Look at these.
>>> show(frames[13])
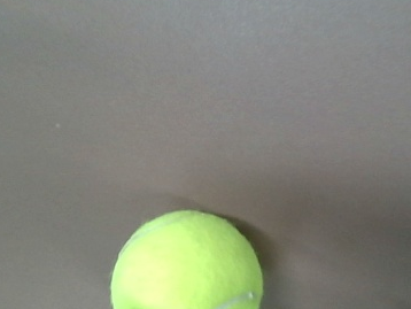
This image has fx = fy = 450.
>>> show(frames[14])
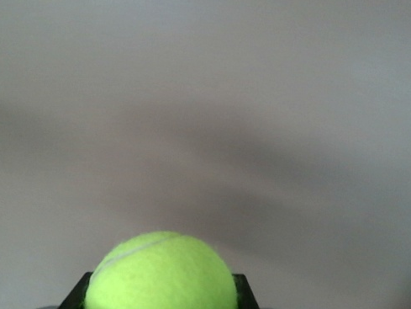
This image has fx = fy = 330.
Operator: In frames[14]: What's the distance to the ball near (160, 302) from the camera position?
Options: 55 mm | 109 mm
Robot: 109 mm
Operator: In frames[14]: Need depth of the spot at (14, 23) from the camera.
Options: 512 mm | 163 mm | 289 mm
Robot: 289 mm
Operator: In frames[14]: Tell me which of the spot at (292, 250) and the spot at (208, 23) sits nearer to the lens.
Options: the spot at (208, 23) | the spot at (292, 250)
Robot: the spot at (208, 23)
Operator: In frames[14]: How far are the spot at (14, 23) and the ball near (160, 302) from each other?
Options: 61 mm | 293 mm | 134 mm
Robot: 293 mm
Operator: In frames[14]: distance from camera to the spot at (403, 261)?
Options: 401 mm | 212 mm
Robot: 401 mm
